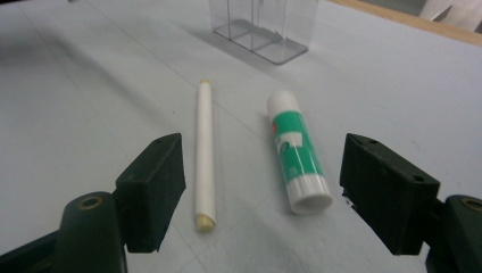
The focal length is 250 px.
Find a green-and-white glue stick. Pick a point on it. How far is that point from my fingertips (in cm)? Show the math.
Where the fingertips would meet: at (259, 155), depth: about 11.2 cm
Green-and-white glue stick: at (307, 188), depth: about 14.2 cm
Ahead = object depth - fingertip depth = 14.2 - 11.2 = 3.0 cm
Right of the fingertips: about 3.0 cm
Down from the fingertips: about 2.1 cm
Straight-line distance = sqrt(ahead^2 + right^2 + down^2) = sqrt(3.0^2 + 3.0^2 + 2.1^2) = 4.7 cm
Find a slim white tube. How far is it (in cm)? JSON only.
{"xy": [205, 160], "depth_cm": 17.5}
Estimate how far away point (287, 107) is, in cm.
18.8
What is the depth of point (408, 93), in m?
0.237
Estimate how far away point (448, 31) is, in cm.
36.7
